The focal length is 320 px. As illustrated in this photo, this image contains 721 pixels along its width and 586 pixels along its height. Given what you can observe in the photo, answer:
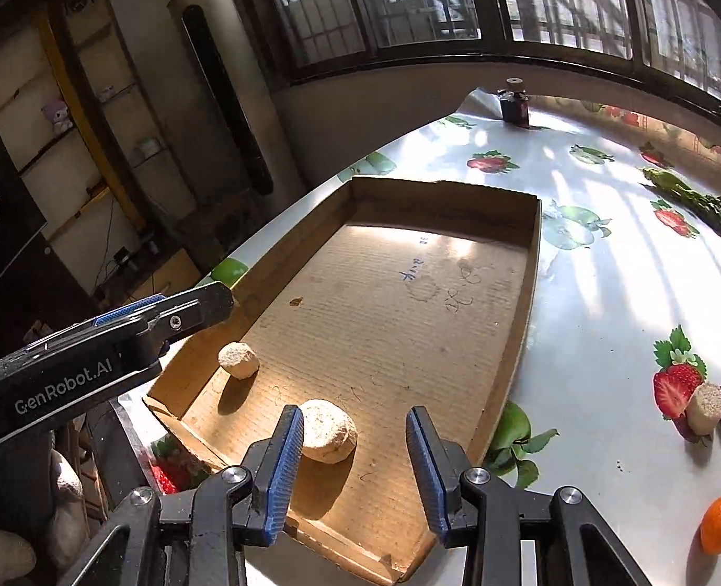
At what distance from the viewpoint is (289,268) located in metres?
0.291

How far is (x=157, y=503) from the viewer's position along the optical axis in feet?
0.177

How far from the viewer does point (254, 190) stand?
1879 mm

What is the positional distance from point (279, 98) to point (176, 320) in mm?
2109

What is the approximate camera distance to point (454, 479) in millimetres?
71

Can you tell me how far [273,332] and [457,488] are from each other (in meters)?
0.205

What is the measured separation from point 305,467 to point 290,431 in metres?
0.089

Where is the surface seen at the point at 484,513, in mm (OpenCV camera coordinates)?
(30, 50, 58)

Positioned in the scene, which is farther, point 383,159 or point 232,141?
point 232,141

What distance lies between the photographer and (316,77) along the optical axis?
1.503 m

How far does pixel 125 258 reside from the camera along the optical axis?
1.437m

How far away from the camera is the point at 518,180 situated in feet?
1.147

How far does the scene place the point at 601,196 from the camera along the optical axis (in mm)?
298

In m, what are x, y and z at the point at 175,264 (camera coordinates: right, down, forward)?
(-0.966, -0.175, 1.490)

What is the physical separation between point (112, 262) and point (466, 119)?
73.96 inches

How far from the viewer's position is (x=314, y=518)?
140 mm

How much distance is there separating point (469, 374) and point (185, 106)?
2010 millimetres

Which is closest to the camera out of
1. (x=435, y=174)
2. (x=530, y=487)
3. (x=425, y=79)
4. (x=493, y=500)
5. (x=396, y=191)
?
(x=493, y=500)

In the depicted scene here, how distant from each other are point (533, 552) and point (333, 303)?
0.220m

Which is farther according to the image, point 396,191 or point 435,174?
point 435,174

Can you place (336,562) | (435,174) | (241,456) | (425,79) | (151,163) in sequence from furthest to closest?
(151,163) > (425,79) > (435,174) > (241,456) > (336,562)

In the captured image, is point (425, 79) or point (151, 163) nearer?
point (425, 79)

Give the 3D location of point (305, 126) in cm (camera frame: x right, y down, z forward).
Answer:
(-33.5, -105.2, 180.2)
